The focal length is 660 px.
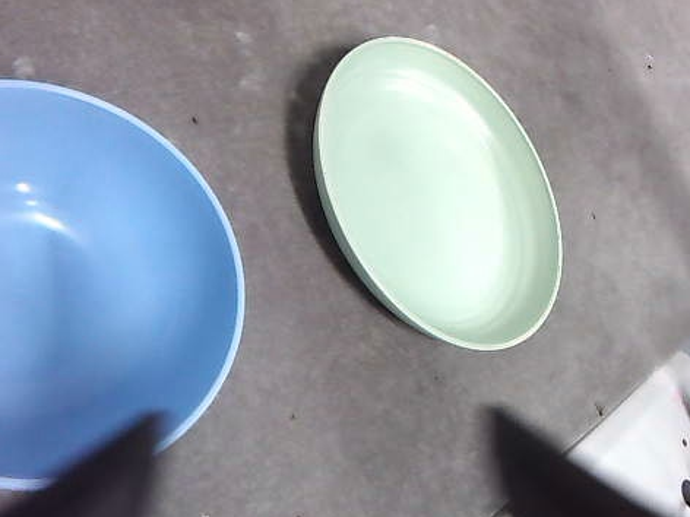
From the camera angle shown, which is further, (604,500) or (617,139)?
(617,139)

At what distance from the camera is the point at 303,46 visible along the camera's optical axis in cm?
39.5

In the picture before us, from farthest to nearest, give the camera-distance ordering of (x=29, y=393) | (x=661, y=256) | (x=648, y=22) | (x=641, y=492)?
(x=648, y=22), (x=661, y=256), (x=641, y=492), (x=29, y=393)

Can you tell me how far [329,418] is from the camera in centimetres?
32.2

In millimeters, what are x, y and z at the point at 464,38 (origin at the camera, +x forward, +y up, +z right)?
(504, 165, 89)

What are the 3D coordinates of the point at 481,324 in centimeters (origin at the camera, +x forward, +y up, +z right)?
(39.6, -4.0, 8.1)

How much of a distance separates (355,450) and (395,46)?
24.0cm

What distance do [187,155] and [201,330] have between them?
10.1 centimetres

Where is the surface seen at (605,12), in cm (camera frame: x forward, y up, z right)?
(67.5, 24.5, 25.9)

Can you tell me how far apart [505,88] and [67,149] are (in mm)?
359

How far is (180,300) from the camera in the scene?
0.27 metres

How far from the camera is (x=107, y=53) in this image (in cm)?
31.3

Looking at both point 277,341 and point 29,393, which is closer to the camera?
point 29,393

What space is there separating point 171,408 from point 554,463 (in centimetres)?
17.5

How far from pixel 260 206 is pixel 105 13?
118 millimetres

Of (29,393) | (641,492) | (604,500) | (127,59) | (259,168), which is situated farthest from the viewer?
(641,492)

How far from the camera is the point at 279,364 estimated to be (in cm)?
31.6

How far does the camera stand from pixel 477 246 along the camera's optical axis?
427 mm

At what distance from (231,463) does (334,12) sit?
28.3 centimetres

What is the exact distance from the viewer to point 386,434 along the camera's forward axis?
341mm

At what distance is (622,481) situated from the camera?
44.4 cm

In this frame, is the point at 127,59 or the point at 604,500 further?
the point at 127,59

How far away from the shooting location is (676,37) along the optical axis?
77.3 cm
